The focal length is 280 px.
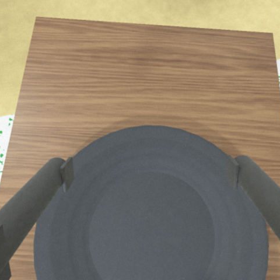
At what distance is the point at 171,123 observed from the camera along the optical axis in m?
0.333

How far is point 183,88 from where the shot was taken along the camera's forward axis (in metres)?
0.349

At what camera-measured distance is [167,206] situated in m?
0.297

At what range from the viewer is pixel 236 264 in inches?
10.65

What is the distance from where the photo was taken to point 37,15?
1160mm

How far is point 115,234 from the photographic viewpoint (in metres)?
0.287

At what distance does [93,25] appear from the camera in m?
0.378

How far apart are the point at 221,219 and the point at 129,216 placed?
97 mm

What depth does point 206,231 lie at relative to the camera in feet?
0.947

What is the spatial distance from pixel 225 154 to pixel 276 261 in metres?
0.122

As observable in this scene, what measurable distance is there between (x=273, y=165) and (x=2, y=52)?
1.099m

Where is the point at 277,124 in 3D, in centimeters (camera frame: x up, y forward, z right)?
(1.9, 33.4, 16.9)

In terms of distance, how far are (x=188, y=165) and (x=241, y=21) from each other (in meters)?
1.081

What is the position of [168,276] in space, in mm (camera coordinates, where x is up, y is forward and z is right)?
(-135, 274, 28)

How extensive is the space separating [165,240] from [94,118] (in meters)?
0.158

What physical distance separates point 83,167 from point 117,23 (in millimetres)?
207

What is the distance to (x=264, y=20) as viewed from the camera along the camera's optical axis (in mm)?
1174

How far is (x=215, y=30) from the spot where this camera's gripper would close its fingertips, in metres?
0.285

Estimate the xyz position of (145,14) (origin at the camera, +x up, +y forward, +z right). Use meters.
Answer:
(0.527, 1.172, 0.021)
